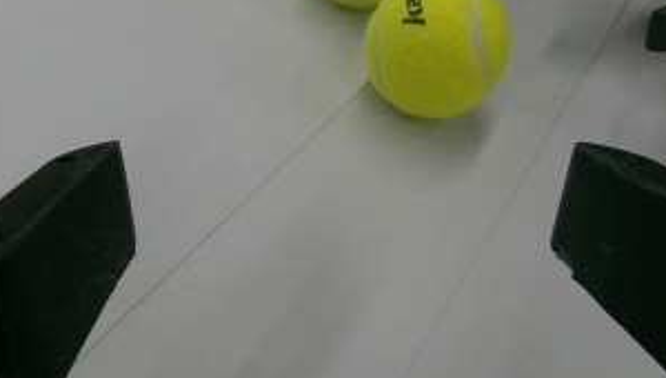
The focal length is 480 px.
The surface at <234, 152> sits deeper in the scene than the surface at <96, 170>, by 13.4cm.
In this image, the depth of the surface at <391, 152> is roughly 23.3cm.
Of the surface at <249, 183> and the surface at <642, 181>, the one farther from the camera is the surface at <249, 183>.
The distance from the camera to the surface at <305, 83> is 25.2cm.
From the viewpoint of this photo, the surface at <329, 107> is 24.4cm away.
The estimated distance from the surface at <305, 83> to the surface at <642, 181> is 19.3cm.
